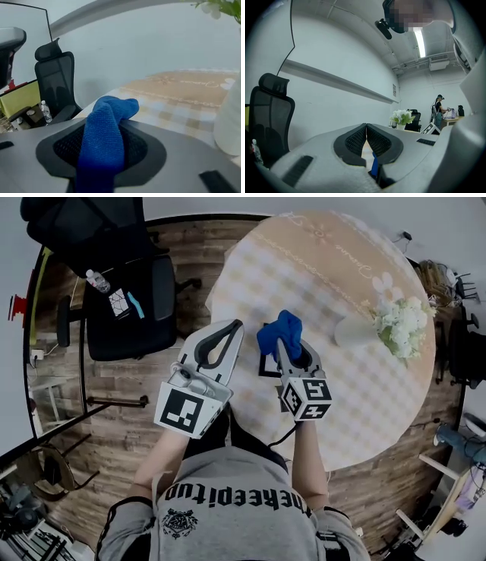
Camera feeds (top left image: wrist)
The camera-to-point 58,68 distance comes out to 612 mm.
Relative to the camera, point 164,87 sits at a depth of 365 mm.
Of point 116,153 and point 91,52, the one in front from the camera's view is point 116,153.
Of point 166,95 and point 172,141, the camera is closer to point 172,141.
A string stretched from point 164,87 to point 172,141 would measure 332 mm.
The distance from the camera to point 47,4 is 542 mm.
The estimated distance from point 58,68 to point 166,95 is 755 mm.
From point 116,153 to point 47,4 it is 1532 mm.
